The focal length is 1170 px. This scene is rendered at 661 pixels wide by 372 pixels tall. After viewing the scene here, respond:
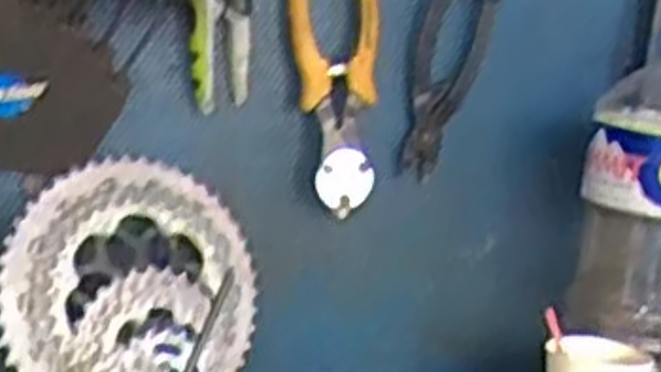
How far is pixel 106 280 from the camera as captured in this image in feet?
2.439

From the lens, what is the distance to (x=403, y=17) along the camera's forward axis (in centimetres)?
81.6

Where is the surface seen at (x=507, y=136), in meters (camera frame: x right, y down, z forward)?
(0.127, -0.035, 0.834)

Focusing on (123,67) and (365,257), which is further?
(365,257)

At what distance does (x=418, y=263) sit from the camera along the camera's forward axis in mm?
850

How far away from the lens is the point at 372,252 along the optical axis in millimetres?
840

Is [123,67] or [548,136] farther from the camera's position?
[548,136]

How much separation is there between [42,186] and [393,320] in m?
0.267

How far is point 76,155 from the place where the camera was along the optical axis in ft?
2.457

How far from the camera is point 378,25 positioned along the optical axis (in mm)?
796

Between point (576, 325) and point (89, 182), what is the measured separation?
1.142 feet

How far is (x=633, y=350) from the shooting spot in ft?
2.594

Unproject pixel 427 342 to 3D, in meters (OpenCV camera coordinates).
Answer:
(0.071, 0.115, 0.851)

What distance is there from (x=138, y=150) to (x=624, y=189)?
0.324 meters

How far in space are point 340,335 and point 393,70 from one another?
7.68 inches

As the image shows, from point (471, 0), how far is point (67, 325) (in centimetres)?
35.2

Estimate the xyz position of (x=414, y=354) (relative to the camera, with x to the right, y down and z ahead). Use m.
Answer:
(0.061, 0.123, 0.852)

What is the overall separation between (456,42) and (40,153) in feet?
0.965

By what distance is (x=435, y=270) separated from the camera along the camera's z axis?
0.851 metres

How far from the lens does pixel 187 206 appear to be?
0.790 metres
